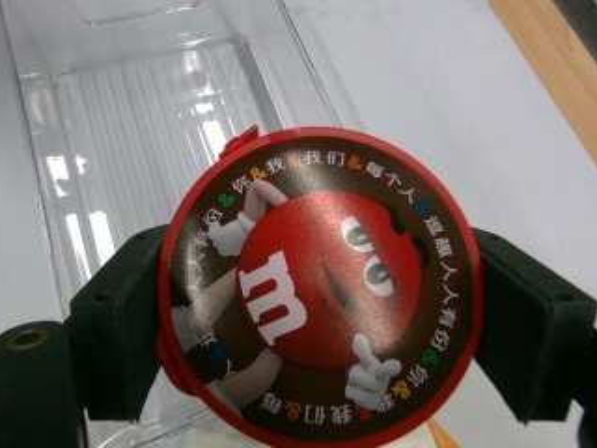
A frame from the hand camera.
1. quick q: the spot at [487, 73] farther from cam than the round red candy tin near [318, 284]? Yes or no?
Yes
